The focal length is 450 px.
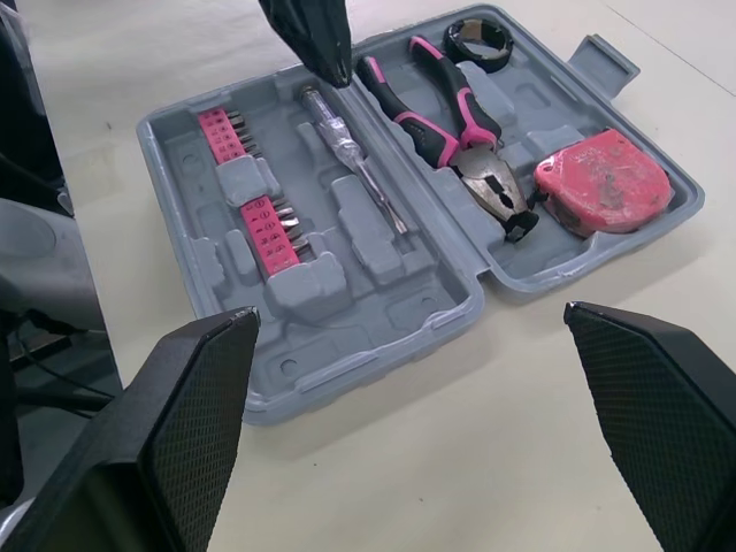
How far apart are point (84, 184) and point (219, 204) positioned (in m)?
0.095

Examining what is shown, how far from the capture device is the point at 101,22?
0.352 metres

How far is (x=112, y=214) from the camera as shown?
0.843 feet

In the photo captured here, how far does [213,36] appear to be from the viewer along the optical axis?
1.109ft

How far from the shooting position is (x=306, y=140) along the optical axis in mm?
263

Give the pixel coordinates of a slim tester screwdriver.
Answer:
(353, 165)

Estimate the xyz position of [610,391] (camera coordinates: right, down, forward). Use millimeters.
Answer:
(45, 22, 85)

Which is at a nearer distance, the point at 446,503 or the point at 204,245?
the point at 446,503

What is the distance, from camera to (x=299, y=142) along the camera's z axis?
26.6 cm

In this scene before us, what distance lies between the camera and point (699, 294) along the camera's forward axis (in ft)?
0.727

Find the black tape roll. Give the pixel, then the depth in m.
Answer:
[478,40], 0.310 m

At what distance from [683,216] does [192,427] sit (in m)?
0.241

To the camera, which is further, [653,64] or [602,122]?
[653,64]

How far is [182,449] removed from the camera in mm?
63

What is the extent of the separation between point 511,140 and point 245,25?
0.224 m

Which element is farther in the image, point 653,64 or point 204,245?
point 653,64

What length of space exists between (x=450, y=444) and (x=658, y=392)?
13.2 centimetres

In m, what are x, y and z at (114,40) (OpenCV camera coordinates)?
(-0.192, -0.178, 0.340)

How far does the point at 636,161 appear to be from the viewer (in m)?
0.234
